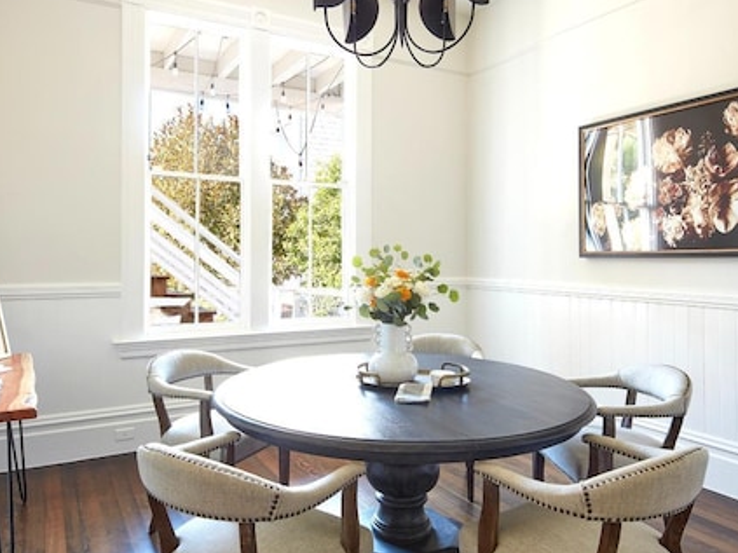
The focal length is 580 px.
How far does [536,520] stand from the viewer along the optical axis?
170cm

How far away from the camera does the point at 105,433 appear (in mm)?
3571

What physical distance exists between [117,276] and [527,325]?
9.59 ft

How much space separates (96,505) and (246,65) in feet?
9.63

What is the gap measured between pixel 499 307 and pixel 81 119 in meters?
3.27

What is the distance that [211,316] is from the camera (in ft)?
13.4

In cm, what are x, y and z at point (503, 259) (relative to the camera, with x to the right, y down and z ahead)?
(107, -14, 468)

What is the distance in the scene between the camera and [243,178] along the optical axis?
4.11 metres

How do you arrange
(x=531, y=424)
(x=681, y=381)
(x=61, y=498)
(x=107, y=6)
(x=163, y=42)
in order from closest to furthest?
(x=531, y=424)
(x=681, y=381)
(x=61, y=498)
(x=107, y=6)
(x=163, y=42)

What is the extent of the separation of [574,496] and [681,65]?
2949mm

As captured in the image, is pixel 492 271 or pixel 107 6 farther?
pixel 492 271

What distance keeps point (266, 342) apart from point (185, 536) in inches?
100

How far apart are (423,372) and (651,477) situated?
1255 mm

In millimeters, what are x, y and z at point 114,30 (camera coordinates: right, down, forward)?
(-1580, -1521, 3599)

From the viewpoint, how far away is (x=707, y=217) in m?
3.21

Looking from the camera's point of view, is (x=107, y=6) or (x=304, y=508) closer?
(x=304, y=508)

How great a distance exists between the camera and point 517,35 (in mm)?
4511

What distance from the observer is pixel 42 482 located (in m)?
3.16

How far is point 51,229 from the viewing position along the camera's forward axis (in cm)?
343

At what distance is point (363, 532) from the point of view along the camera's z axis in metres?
1.70

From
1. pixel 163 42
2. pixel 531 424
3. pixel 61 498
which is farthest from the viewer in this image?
pixel 163 42

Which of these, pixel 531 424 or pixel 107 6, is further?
pixel 107 6

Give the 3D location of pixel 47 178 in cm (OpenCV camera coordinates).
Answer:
(-191, -58, 342)
